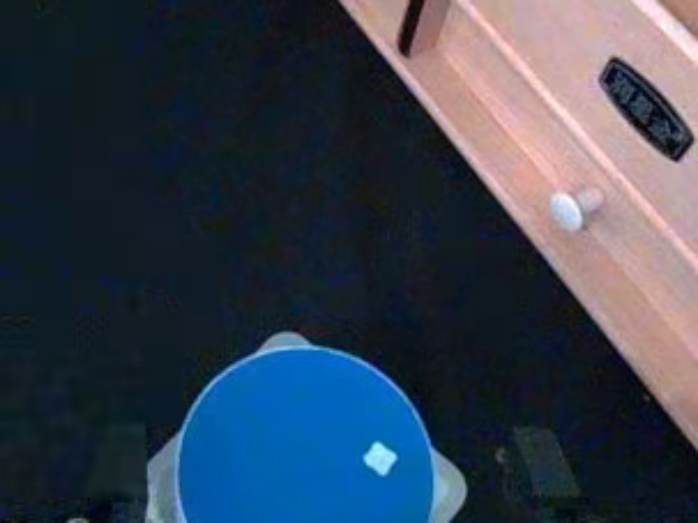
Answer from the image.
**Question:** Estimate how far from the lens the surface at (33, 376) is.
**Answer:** approx. 0.243 m

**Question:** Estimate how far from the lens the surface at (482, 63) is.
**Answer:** approx. 0.287 m

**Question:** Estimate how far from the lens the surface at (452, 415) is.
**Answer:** approx. 0.256 m

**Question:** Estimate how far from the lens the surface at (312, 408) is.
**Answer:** approx. 0.193 m

